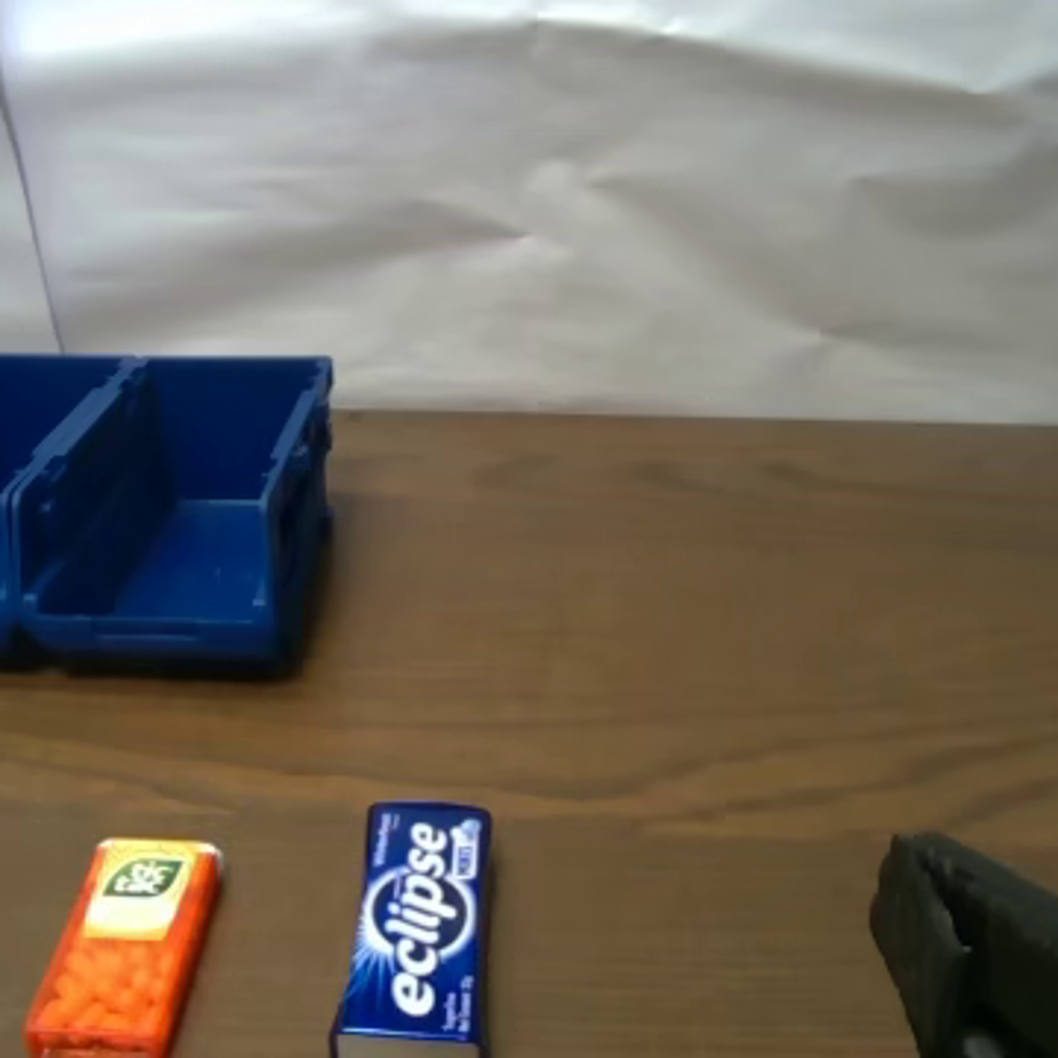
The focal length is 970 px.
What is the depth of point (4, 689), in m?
0.385
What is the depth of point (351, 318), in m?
0.584
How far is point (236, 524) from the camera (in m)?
0.489
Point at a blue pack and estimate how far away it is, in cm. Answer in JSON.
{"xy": [415, 1003], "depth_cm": 23.3}
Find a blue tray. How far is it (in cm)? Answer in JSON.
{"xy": [69, 515], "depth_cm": 38.8}
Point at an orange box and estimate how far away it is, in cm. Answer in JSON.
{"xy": [113, 988], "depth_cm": 25.2}
